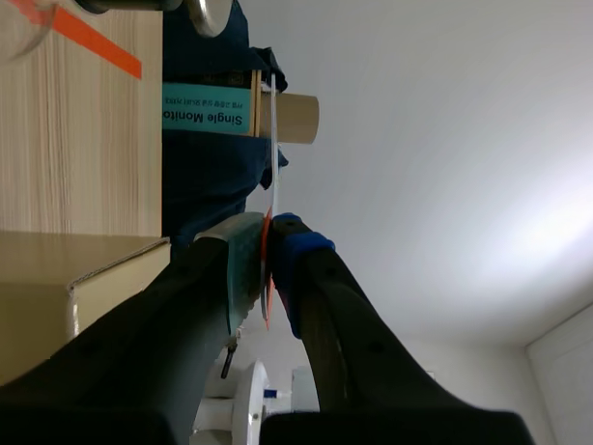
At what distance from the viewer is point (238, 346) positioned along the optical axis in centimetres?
244.4

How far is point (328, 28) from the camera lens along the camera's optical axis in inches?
35.40

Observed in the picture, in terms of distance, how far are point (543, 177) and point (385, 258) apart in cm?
67.7

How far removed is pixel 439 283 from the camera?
176.2cm

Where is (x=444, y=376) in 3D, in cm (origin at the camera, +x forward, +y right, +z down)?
(224.6, 88.9, 92.8)

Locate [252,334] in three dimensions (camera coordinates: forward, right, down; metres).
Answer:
(2.468, -0.285, 0.728)

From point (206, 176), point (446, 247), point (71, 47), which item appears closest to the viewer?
point (71, 47)

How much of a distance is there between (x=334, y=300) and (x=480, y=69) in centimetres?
106.5

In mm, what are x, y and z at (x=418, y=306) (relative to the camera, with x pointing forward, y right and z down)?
(1974, 641, 442)

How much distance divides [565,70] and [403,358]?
1169 mm

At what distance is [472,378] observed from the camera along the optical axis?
87.49 inches

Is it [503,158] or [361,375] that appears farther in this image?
[503,158]

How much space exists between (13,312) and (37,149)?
0.542ft

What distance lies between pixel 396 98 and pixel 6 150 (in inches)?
38.03

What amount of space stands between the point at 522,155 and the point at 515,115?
16.3cm

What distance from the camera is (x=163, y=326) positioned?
71 millimetres

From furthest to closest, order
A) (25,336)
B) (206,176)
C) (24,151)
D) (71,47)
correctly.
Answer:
(206,176)
(71,47)
(24,151)
(25,336)

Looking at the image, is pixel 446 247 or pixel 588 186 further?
pixel 446 247

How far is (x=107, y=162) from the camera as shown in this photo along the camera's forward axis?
347 mm

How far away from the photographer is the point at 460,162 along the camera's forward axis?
1180mm

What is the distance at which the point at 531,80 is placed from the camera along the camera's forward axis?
95.8 cm

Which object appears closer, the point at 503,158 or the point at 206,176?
the point at 206,176

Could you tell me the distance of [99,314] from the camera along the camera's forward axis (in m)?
0.149
